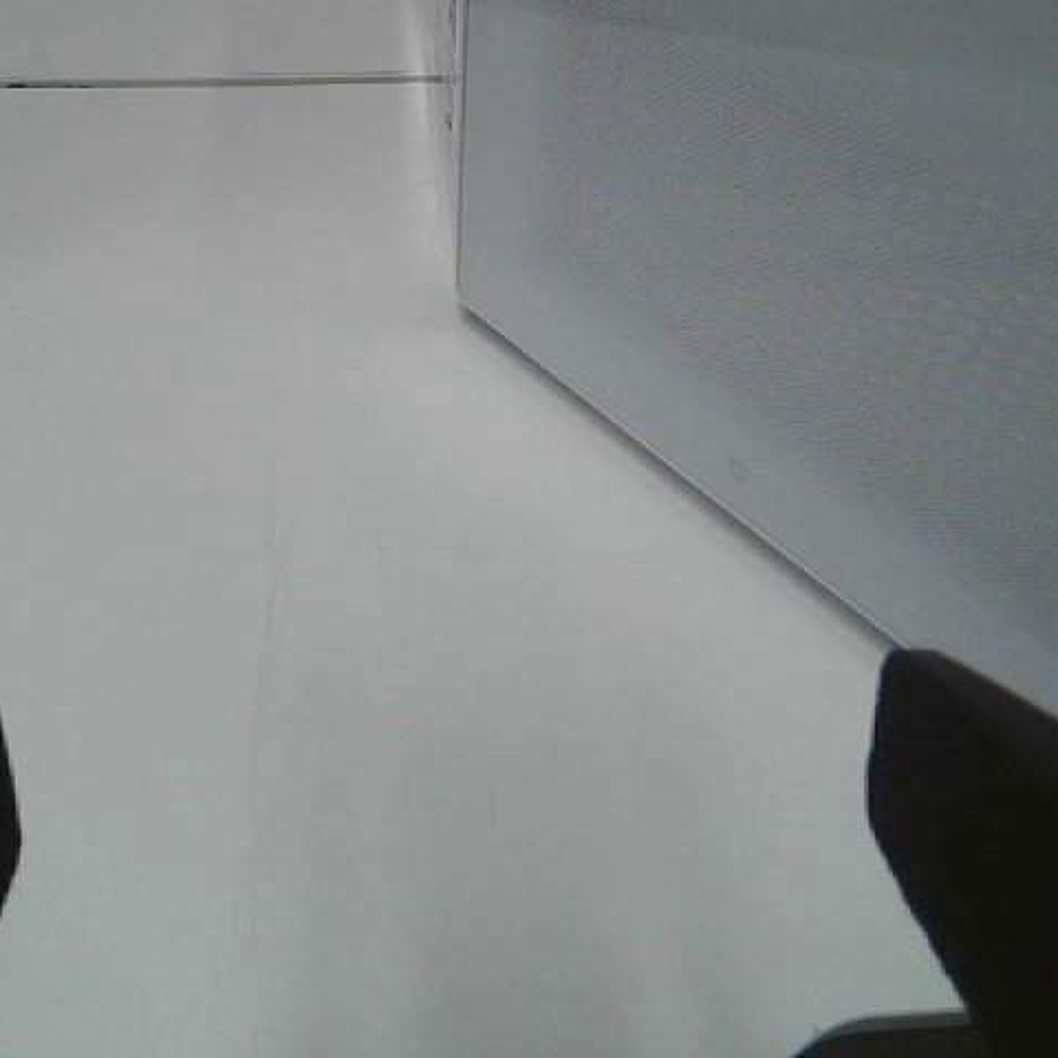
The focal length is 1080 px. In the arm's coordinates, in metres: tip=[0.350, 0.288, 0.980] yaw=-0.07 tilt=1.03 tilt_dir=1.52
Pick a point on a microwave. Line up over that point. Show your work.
Microwave: at (805, 287)
Spot straight below the gripper: below the image
Error right in the image ≈ 0.117 m
Error up in the image ≈ 0.227 m
Image right, in the arm's axes = (cos(yaw), sin(yaw)) = (cos(-0.07), sin(-0.07)) = (0.998, -0.070)
Image up, in the arm's axes = (-sin(yaw), cos(yaw)) = (0.070, 0.998)
Move = error right × image right + error up × image up = 0.117 × (0.998, -0.070) + 0.227 × (0.070, 0.998) = (0.133, 0.218) m
Goal = tip + move = (0.350, 0.288) + (0.133, 0.218) = (0.483, 0.506) m
Length of the move = √(0.133² + 0.218²) = 0.255 m
Lined up before the move (within 0.02 m)? 0.255 ≥ 0.02, so no
